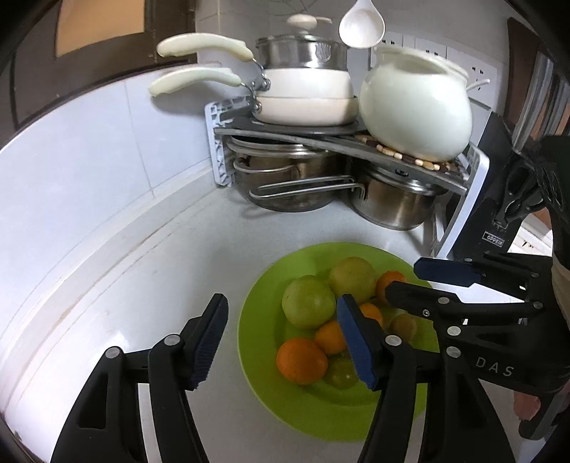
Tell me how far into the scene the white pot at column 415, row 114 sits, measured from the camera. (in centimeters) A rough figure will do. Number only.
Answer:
17
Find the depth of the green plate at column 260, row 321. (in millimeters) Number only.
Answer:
198
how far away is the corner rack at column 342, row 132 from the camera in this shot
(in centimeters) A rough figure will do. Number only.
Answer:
25
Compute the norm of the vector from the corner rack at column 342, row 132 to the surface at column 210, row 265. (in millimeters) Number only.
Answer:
243
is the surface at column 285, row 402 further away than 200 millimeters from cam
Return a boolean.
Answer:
false
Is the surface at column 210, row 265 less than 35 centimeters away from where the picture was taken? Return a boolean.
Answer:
true
